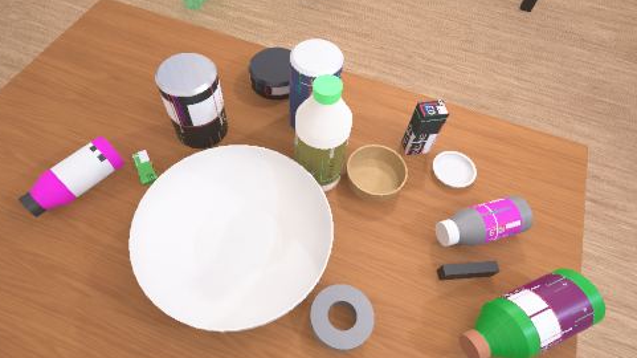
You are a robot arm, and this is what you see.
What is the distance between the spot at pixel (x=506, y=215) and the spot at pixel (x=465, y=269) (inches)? 3 in.
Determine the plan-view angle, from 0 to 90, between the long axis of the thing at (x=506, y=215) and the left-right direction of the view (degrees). 17 degrees.
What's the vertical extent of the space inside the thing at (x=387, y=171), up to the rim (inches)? 1 in.
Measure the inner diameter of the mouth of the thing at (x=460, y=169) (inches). 2 in.
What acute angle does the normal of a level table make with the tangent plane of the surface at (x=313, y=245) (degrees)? 56 degrees.
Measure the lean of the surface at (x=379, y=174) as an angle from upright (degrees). 90 degrees.
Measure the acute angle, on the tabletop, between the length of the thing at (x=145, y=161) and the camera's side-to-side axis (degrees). 62 degrees.
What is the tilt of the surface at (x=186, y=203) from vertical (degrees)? 62 degrees.
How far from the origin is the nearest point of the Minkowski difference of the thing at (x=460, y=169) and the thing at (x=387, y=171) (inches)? 2 in.
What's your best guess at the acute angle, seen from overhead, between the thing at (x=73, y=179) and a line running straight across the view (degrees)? 49 degrees.
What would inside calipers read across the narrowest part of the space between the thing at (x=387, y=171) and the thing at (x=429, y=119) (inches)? 1 in.
